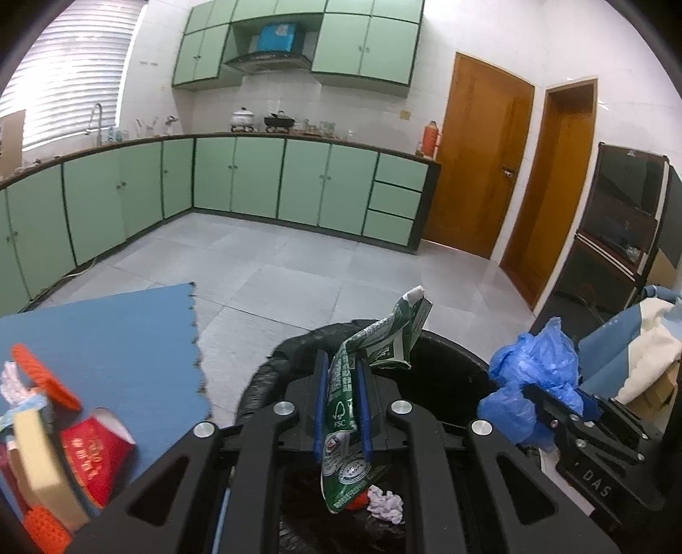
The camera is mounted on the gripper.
Say the depth of pixel [218, 173].
=> Around 1.94m
Guess how far the black-lined trash bin @ [447, 353] is from the lens.
=> Around 0.34m
Which is at less depth: the crumpled green drink carton @ [343, 409] or pixel [191, 171]?
=> The crumpled green drink carton @ [343, 409]
Need to know if pixel [426, 101] is further from the camera than pixel [439, 385]. Return a boolean.
=> True
Say how much deeper pixel [508, 269] sits than pixel [429, 92].
=> Around 0.44m
From the camera, how far is pixel [284, 233]?
=> Around 1.96m
Measure the straight-line distance from the black-lined trash bin @ [447, 353] to the crumpled green drink carton @ [343, 409].
=> Around 0.29m
